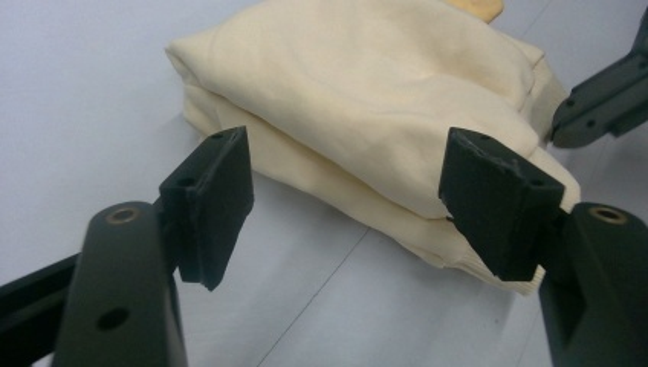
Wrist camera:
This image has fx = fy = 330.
In terms of distance to the camera, which is greater: the spot at pixel (586, 112) or the spot at pixel (592, 259)?

The spot at pixel (586, 112), I'd say.

Give me the range from the camera to the spot at pixel (202, 233).

It's roughly 0.079 metres from the lens.

Estimate depth: the spot at pixel (314, 210).

The depth is 0.181 metres.

Quick one: the spot at pixel (378, 130) or the spot at pixel (236, 305), which is farther out from the camera?

The spot at pixel (236, 305) is deeper.

What's the straight distance from the spot at pixel (202, 233) over to the spot at pixel (586, 112)?

About 0.159 metres.

Estimate how far from the lens the spot at pixel (207, 106) is.

0.166 metres, roughly.

